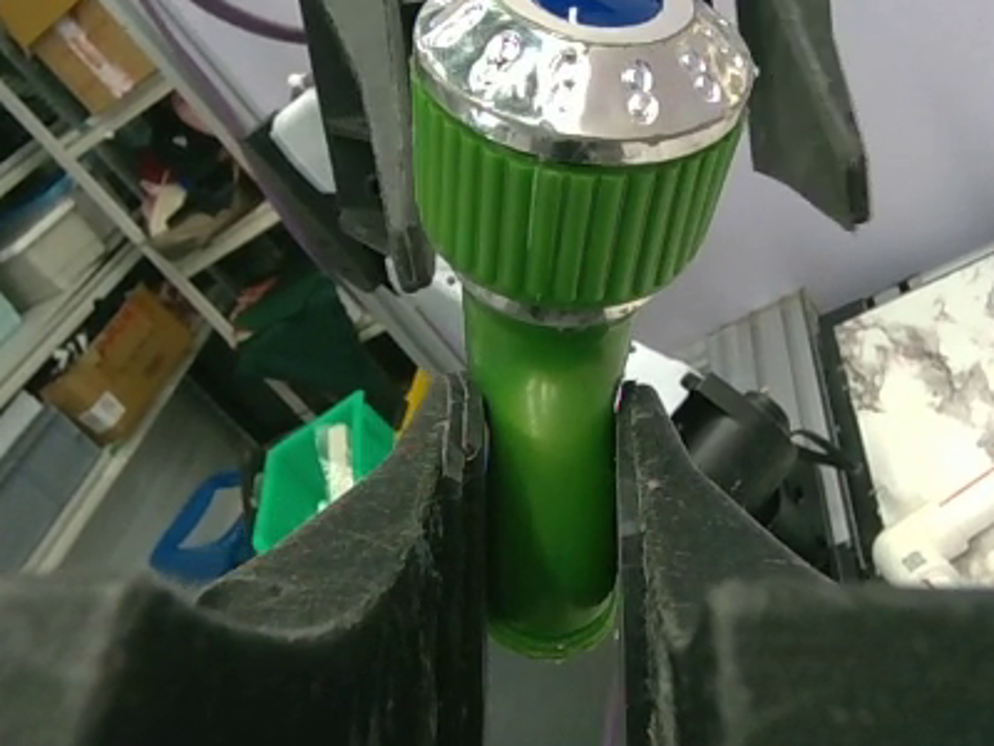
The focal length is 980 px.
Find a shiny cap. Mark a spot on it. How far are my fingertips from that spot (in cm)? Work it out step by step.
Where the fingertips would meet: at (560, 406), depth ~ 14.9 cm
Shiny cap: at (572, 53), depth ~ 9.7 cm
Ahead = object depth - fingertip depth = 9.7 - 14.9 = -5.2 cm
Right of the fingertips ~ 0.3 cm
Down from the fingertips ~ -4.2 cm
Total distance = sqrt(ahead**2 + right**2 + down**2) = sqrt((-5.2)**2 + 0.3**2 + (-4.2)**2) = 6.7 cm
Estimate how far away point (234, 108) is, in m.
0.744
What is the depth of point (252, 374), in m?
2.648
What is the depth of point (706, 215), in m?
0.113
